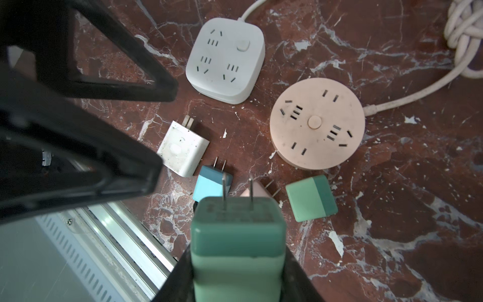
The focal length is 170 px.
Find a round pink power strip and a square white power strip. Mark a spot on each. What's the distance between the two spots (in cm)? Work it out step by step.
Round pink power strip: at (317, 120), depth ≈ 19.3 cm
Square white power strip: at (227, 55), depth ≈ 22.9 cm
Offset in the image plane ≈ 13.6 cm
Depth offset = 22.9 - 19.3 = 3.6 cm
Distance = √(offset in the image plane² + depth offset²) = √(13.6² + 3.6²) = 14.1 cm
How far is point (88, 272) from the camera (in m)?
0.276
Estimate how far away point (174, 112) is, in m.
0.274
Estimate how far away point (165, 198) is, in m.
0.261
